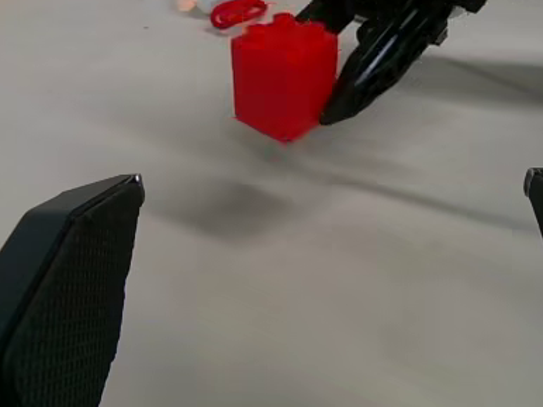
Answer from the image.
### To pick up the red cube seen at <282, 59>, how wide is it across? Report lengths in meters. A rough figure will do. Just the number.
0.04

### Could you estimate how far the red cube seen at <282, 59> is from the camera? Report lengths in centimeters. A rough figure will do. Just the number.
21

